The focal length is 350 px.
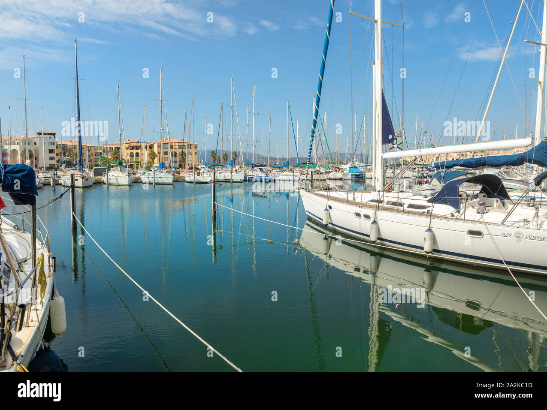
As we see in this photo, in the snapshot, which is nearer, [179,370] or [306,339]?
[179,370]

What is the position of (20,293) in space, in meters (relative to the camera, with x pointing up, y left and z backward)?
(-1.39, 3.99, -5.51)

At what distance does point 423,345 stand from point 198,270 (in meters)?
8.10

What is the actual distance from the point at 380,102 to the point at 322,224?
755 cm

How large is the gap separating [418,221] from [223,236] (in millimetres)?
10142

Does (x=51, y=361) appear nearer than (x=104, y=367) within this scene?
Yes

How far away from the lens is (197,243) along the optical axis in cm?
1722

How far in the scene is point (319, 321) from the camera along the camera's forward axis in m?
8.92

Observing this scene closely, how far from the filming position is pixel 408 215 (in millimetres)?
13820

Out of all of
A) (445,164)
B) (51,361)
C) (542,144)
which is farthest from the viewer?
(445,164)

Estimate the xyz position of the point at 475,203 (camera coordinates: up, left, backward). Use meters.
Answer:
(0.04, -8.01, -13.71)

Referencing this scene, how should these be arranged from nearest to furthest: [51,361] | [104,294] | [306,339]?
1. [51,361]
2. [306,339]
3. [104,294]

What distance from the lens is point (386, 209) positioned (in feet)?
49.3

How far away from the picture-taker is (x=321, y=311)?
9526 mm

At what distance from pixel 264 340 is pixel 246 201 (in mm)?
27556

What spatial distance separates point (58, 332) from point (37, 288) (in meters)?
0.93

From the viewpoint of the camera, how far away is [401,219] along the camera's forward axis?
14.1 metres

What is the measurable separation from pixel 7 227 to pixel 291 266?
9.90 m

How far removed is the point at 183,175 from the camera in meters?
61.7

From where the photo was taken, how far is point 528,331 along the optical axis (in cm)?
848

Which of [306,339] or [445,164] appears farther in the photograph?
[445,164]

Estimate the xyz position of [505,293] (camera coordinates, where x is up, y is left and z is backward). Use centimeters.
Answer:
(-275, -720, -1077)

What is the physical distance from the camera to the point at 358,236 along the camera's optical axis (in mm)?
16888
